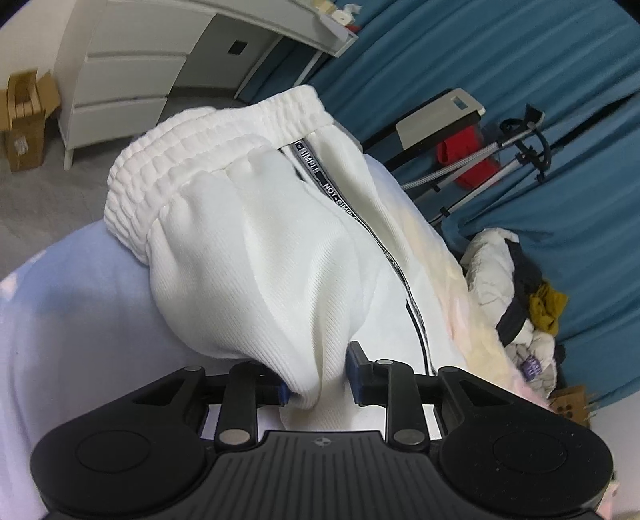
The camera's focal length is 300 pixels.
How far off is the spot at (x=527, y=201) from whoever took this picture? Reply in plain English.

Roughly 1.26 metres from the viewpoint.

quick check: the spot at (x=250, y=85) or the spot at (x=437, y=96) closer to cam? Reply in plain English.

The spot at (x=437, y=96).

Compute the depth of the spot at (x=466, y=217) in camera coordinates. Reply in plain English.

Looks like 1.44 metres.

In this image, is the spot at (x=164, y=349) over 0.065 metres away from the camera?

yep

How far does the spot at (x=509, y=117) lie from the point of view of this shot? Reply in plain English.

Around 1.13 metres.

How distant is the spot at (x=437, y=96) from the spot at (x=527, y=201)? Reply in plain English.

roughly 0.68 metres

